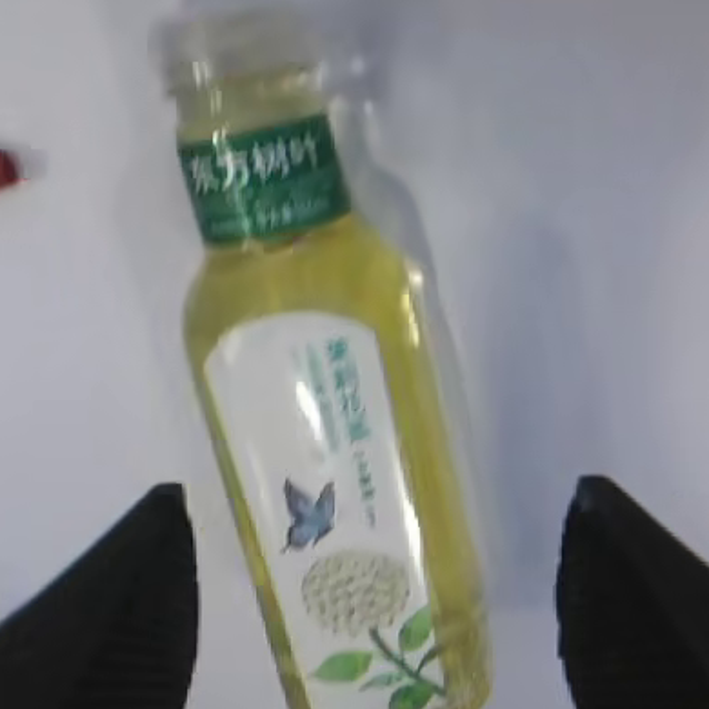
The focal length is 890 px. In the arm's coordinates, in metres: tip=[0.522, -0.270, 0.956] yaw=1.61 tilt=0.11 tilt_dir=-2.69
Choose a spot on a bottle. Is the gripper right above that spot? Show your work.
Bottle: pixel (322, 388)
Where the gripper would land: (385, 278)
Gap right in the image ≈ -0.015 m
Gap up in the image ≈ -0.023 m
Image right, in the arm's axes = (cos(yaw), sin(yaw)) = (cos(1.61), sin(1.61)) = (-0.039, 0.999)
Image up, in the arm's axes = (-sin(yaw), cos(yaw)) = (-0.999, -0.039)
Move = gap right · image right + gap up · image up = -0.015 · (-0.039, 0.999) + (-0.023) · (-0.999, -0.039) = (0.024, -0.014) m
Goal = tip + move = (0.522, -0.270) + (0.024, -0.014) = (0.546, -0.284) m
Distance to move = √(0.024² + (-0.014)²) = 0.028 m
Lined up (within 0.02 m)? 0.028 ≥ 0.02, so no
